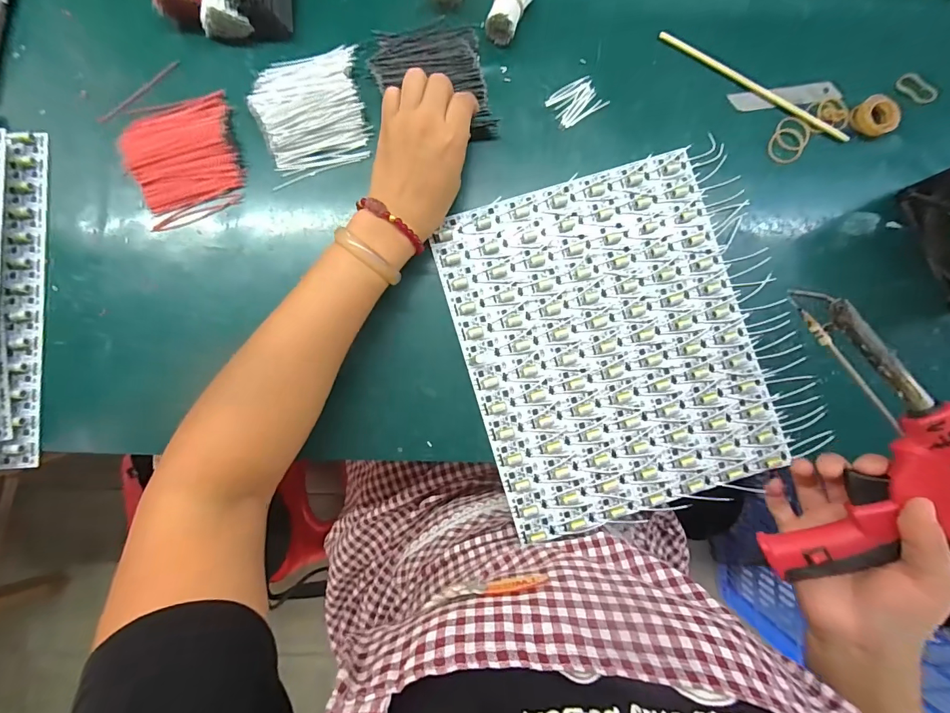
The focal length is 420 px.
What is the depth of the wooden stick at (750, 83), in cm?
38.1
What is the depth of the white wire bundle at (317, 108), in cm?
36.7
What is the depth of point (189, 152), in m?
0.352
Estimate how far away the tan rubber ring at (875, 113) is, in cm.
37.7
